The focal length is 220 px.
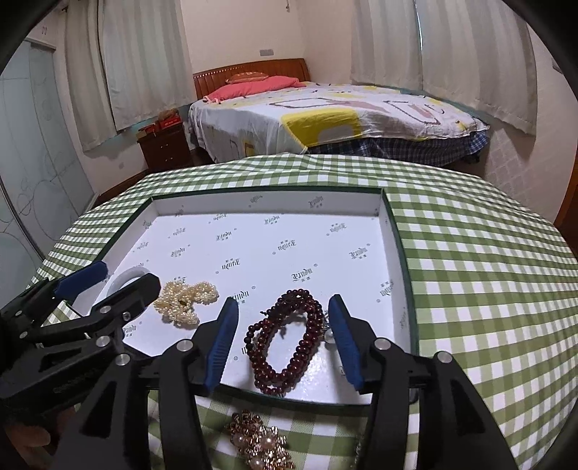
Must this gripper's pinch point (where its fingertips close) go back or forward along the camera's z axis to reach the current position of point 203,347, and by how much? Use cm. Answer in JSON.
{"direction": "back", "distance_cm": 5.2}

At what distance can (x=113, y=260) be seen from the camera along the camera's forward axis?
23.4cm

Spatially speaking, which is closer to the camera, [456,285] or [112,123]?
[456,285]

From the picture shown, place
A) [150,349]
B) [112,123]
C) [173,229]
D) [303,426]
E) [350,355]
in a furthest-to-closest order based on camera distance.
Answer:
[112,123] > [173,229] > [150,349] > [303,426] > [350,355]

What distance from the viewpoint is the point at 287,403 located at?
4.71 inches

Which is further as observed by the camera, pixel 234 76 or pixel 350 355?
pixel 234 76

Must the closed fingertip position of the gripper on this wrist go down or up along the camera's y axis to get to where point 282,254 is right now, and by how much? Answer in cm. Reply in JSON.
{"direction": "up", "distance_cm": 3.0}

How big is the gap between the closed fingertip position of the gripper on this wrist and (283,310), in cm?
3.3

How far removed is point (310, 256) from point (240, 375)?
125 mm

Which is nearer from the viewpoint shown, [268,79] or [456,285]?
[456,285]

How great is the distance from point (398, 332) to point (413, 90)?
181.3cm

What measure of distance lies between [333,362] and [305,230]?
143 mm

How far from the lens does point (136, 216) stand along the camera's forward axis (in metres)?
0.273

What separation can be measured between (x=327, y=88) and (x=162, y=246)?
1.758 m

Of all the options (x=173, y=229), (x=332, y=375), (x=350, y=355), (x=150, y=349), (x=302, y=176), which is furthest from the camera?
(x=302, y=176)

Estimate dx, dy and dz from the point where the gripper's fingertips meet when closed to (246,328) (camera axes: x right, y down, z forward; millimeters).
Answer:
(-29, 27, 35)

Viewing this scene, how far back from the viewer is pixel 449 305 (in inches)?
5.81

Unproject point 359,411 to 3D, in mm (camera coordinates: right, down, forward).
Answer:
(50, 105, 107)

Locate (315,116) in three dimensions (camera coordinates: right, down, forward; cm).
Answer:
(8.0, -30.9, 45.4)

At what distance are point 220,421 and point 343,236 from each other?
20.1 cm

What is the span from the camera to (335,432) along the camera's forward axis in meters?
0.099

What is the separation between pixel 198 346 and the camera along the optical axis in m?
0.078

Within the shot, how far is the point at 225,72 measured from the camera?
178.2cm

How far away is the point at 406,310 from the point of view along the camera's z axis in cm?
13.0

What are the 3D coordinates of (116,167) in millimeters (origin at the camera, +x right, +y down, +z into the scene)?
(-1836, -894, 1840)

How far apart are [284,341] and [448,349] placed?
0.131 metres

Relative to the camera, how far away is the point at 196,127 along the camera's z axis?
1.618 meters
